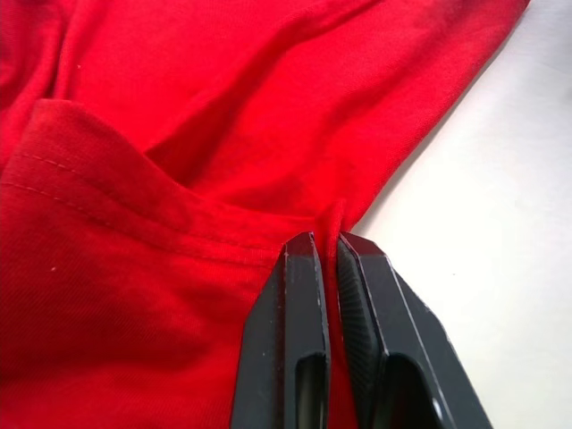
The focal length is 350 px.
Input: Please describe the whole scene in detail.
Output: A large piece of red fabric with visible stitching lies in loose folds across a plain white surface. At the bottom of the view, two black gripper fingers are positioned at the fabric, with a narrow ridge of it between their tips. The uncovered white surface is visible on the right side.
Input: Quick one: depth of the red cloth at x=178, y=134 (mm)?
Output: 108
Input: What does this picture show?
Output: The picture shows the black fingers of a gripper at a piece of rumpled red fabric on a white surface.
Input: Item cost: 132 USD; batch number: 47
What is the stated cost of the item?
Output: 132 USD
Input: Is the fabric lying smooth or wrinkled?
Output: Wrinkled, with several folds
